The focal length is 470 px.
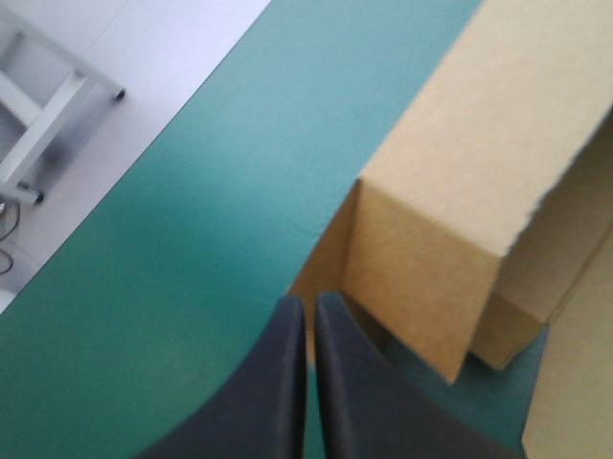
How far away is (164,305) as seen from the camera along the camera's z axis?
21.20 inches

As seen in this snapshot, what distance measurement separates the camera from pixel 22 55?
88.40 inches

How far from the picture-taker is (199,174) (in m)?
0.584

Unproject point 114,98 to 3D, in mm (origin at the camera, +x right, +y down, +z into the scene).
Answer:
(-762, -439, 1934)

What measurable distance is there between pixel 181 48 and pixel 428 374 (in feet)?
5.768

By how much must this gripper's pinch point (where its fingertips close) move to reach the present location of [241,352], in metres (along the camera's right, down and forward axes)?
(-0.063, 0.118, 0.362)

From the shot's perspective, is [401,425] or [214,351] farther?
[214,351]

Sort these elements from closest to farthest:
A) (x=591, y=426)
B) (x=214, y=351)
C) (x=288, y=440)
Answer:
(x=288, y=440) → (x=591, y=426) → (x=214, y=351)

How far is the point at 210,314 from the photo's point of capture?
51.2cm

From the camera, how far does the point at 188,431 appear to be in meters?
0.065

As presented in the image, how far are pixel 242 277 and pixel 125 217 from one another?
198 millimetres

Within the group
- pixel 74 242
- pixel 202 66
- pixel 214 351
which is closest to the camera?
pixel 214 351

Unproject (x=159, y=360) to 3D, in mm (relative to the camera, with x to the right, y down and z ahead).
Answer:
(-155, 168, 516)

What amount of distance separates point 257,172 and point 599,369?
0.373 meters

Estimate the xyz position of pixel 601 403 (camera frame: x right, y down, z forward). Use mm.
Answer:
(222, 147, 354)

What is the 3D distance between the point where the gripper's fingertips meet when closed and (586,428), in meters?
0.340

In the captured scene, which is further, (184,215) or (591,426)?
(184,215)

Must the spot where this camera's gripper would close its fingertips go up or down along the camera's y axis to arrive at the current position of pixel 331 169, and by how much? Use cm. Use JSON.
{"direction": "up", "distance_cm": 7.1}

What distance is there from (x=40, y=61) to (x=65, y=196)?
73.9 cm

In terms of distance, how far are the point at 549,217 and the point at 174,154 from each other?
1.425ft

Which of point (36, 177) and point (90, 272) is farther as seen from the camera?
point (36, 177)

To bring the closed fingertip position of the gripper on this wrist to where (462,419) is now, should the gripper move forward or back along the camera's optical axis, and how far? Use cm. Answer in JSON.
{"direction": "forward", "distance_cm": 26.8}

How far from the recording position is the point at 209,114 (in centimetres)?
61.2

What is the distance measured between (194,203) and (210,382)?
0.676 feet

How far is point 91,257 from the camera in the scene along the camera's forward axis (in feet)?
1.990

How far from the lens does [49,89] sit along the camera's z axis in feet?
6.776

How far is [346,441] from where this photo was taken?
6.2 cm
